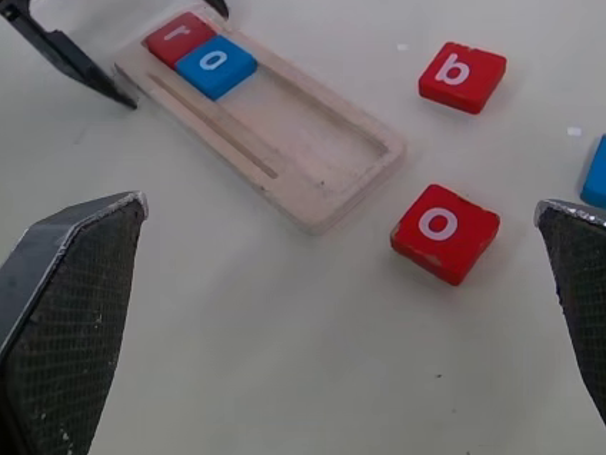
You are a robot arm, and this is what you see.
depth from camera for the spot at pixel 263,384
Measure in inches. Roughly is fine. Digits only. 8
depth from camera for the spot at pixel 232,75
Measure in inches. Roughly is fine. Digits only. 11
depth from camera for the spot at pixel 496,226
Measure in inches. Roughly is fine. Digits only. 8
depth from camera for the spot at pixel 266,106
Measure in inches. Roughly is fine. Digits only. 11
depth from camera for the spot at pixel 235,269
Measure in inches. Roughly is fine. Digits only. 9
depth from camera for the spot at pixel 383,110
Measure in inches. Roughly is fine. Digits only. 10
